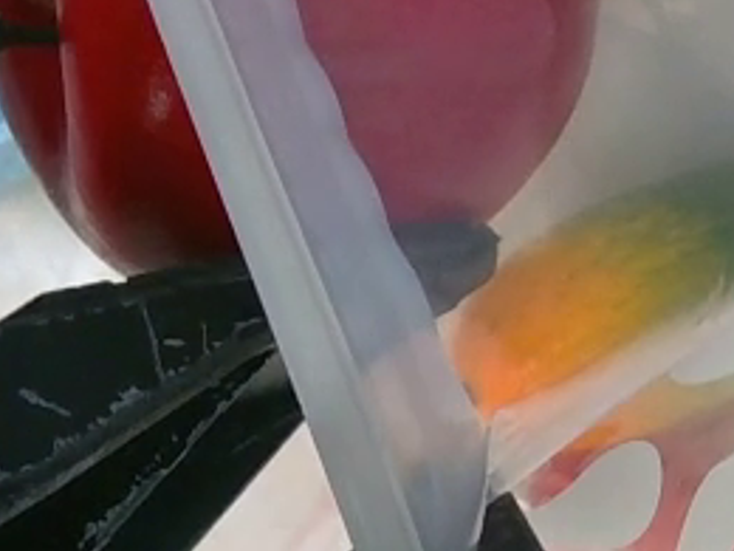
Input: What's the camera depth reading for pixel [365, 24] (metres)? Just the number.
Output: 0.106
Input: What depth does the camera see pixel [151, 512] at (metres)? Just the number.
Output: 0.126
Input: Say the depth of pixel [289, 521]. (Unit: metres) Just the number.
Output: 0.380
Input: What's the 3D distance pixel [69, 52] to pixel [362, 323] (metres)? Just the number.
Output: 0.049
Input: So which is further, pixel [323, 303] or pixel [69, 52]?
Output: pixel [69, 52]
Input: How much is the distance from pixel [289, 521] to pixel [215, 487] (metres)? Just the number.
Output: 0.253
